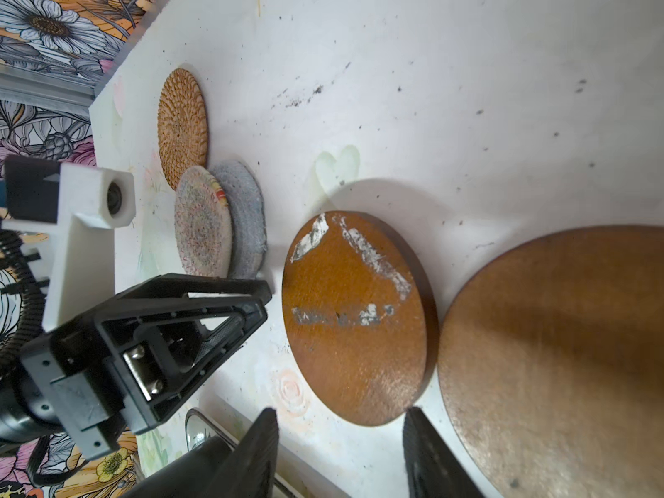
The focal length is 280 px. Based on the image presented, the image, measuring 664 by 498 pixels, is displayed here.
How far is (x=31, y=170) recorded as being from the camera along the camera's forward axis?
14.7 cm

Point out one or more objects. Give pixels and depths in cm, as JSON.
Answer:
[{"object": "cream coaster", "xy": [202, 222], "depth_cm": 25.7}, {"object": "grey-blue coaster", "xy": [247, 216], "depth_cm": 22.1}]

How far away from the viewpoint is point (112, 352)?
141mm

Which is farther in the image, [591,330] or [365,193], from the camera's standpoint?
[365,193]

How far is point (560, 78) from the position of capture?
0.097 metres

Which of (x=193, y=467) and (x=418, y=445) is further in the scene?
(x=193, y=467)

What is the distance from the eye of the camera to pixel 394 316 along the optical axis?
0.439 feet

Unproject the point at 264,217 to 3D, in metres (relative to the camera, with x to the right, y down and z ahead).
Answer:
(-0.052, -0.022, 0.217)

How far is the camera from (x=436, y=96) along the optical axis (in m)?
0.125

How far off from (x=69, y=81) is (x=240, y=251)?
0.584 m

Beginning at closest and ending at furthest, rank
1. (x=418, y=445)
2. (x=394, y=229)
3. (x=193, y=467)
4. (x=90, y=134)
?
(x=418, y=445) → (x=394, y=229) → (x=193, y=467) → (x=90, y=134)

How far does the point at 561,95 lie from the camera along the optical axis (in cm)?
9.7

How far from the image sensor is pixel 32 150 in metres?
0.531

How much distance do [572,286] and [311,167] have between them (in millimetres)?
142

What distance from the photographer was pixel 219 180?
0.801 ft

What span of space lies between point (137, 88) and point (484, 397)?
465 mm

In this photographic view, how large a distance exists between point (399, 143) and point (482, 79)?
4.0 centimetres

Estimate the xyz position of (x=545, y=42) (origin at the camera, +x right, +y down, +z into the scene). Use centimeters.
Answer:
(7.4, -6.7, 9.9)
